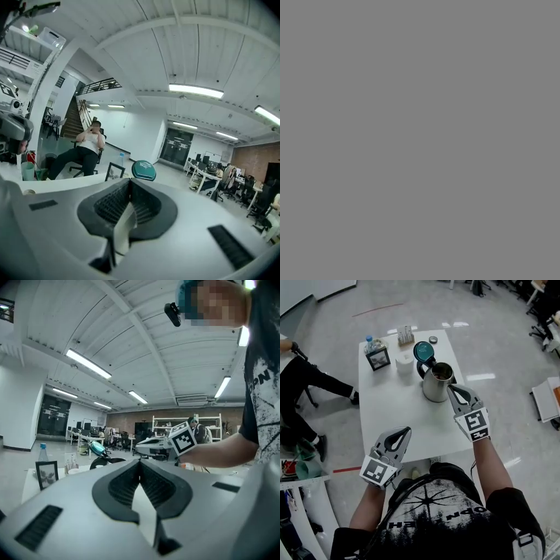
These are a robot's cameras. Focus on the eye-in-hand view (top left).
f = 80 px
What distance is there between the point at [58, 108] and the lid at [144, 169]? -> 407.5 centimeters
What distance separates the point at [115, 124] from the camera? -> 466.3 centimeters
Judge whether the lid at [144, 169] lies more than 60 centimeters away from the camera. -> No
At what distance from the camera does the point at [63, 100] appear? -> 225.0 centimeters
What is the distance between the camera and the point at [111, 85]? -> 371.3 centimeters
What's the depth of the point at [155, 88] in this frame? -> 245.5 centimeters
